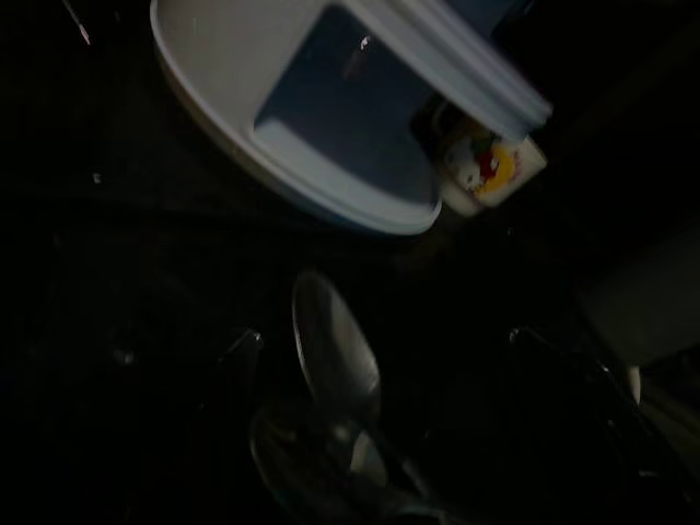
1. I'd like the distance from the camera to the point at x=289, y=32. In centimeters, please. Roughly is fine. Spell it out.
nineteen centimetres
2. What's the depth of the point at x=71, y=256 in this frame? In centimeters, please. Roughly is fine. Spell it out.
fifteen centimetres
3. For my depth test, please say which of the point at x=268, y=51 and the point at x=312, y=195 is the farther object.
the point at x=312, y=195
